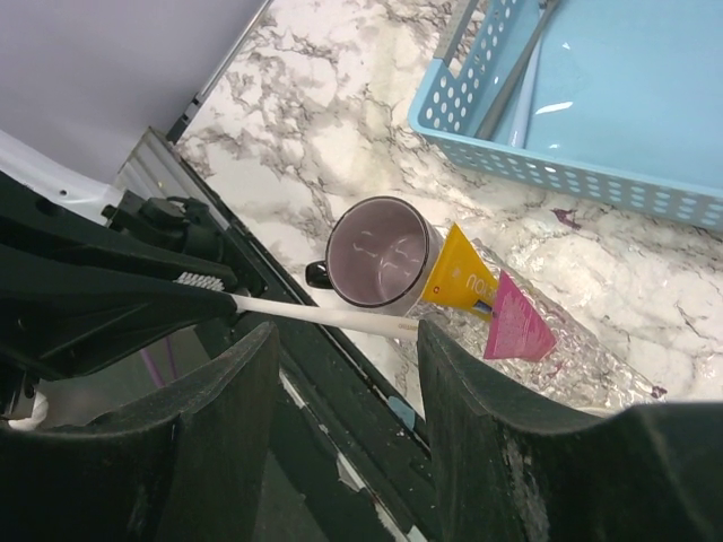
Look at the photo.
**How much left-right adjustment before the fingers are lined up with the toothbrush at (521,121)? Give it in millimeters.**
147 mm right

**How far forward is the toothbrush at (521,121), measured from the fingertips along where the gripper points? Give it in millimeters.**
~275 mm

